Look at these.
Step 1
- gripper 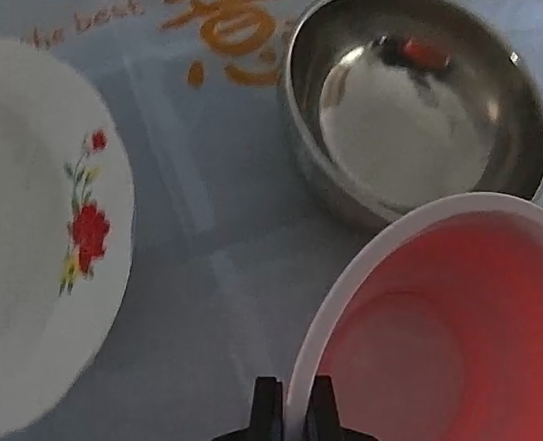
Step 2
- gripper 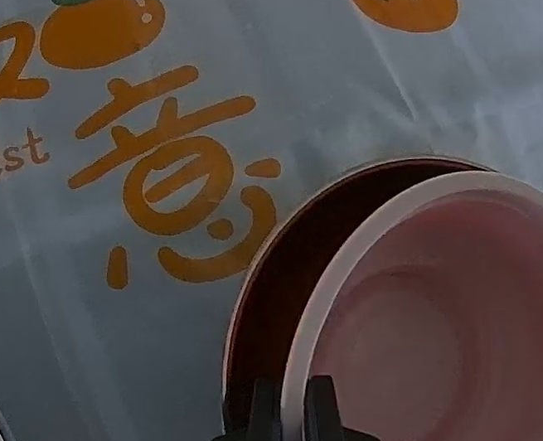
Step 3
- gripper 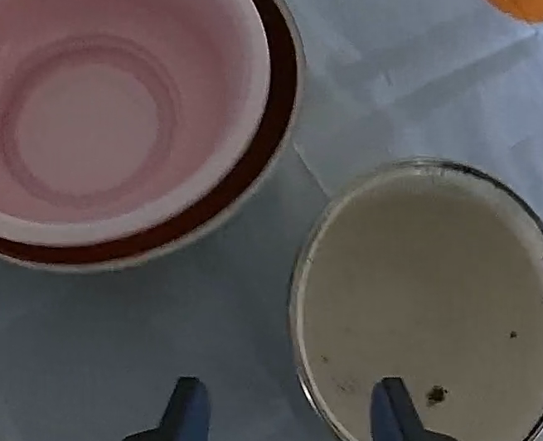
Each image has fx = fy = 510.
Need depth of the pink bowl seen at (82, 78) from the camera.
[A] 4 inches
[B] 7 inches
B
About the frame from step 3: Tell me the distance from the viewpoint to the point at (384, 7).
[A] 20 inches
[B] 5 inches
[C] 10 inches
C
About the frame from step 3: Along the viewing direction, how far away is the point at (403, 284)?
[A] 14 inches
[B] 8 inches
B
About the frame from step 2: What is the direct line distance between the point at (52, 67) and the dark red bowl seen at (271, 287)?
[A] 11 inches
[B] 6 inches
B
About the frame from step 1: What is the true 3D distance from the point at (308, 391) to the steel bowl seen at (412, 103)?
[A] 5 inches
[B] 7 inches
B
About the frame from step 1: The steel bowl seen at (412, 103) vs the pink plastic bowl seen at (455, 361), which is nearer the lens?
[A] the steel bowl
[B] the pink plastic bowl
B
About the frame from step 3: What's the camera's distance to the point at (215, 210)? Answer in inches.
5 inches
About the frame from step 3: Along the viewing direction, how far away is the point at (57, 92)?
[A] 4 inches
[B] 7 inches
B
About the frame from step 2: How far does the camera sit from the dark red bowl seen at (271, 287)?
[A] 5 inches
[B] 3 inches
A
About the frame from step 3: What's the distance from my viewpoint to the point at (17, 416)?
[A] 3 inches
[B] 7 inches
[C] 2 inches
B
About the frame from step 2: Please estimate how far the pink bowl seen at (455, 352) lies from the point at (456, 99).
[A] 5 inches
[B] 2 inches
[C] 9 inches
A
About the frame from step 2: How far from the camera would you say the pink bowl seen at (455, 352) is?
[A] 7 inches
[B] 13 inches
A
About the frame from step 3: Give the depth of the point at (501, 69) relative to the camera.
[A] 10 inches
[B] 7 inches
A
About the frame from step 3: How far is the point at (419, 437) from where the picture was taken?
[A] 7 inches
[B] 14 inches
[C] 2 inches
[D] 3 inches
D
